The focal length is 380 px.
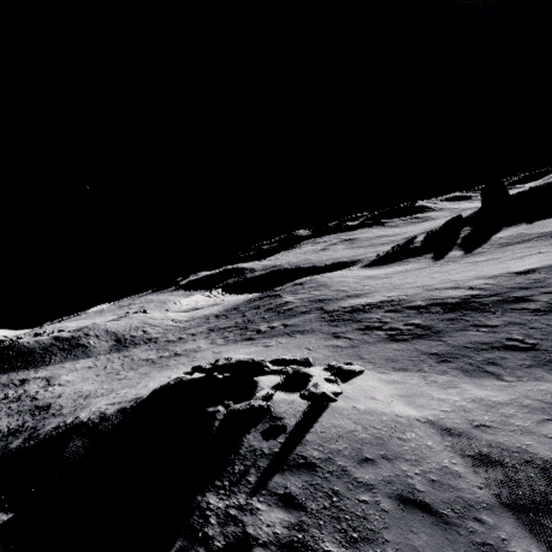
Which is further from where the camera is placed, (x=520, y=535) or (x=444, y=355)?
(x=444, y=355)

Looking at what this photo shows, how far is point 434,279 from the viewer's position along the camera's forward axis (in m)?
25.1

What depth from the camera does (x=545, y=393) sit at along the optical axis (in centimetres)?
990

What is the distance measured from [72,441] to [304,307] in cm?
1689

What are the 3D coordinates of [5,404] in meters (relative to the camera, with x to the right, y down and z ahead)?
(-17.61, 8.40, 22.98)

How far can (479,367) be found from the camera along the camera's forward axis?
12014 mm

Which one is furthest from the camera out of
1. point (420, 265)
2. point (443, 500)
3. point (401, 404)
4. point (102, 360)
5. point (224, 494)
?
point (420, 265)

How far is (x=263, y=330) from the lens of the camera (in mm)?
23047

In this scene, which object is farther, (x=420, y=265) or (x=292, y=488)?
(x=420, y=265)

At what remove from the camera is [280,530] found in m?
6.77

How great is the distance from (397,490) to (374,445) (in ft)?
4.43

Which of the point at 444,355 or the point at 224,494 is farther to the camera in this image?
the point at 444,355

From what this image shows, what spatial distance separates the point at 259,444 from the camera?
9319 millimetres

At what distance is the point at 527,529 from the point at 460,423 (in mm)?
2799

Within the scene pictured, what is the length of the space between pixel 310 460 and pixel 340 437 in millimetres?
1055

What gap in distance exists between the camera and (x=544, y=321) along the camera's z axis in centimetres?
1404

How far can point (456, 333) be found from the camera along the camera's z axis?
48.9ft

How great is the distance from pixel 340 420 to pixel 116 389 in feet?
44.4

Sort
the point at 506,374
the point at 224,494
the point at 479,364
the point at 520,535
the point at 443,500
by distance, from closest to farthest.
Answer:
the point at 520,535 < the point at 443,500 < the point at 224,494 < the point at 506,374 < the point at 479,364

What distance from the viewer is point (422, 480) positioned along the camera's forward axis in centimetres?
768

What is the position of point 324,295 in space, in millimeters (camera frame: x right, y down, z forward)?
(3400, 1561, 28289)

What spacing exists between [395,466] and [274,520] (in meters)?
2.87

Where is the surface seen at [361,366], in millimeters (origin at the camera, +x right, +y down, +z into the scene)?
(3049, 3336, 13931)
